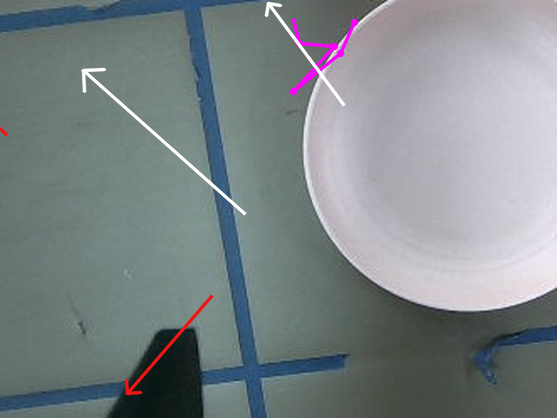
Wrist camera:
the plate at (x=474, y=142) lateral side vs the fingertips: right
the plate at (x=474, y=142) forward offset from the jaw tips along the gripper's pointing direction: 32.4 cm
